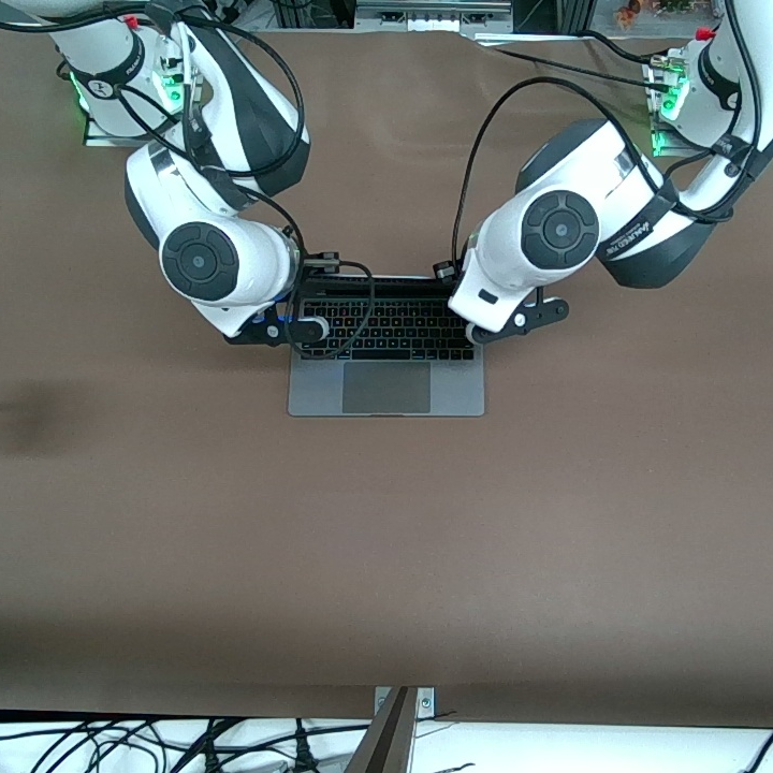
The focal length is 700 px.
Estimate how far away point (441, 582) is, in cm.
101.0
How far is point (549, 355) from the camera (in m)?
1.126
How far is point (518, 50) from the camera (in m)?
1.304
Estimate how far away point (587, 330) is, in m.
1.141
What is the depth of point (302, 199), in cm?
121.9
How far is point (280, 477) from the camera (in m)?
1.060
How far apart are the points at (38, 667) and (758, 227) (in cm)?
131.7
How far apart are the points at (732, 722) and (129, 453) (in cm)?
95.0
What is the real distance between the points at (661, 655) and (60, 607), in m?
0.854
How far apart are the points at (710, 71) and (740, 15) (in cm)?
59.2
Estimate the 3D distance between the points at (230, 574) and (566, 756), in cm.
52.9
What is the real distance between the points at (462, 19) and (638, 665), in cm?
194.3
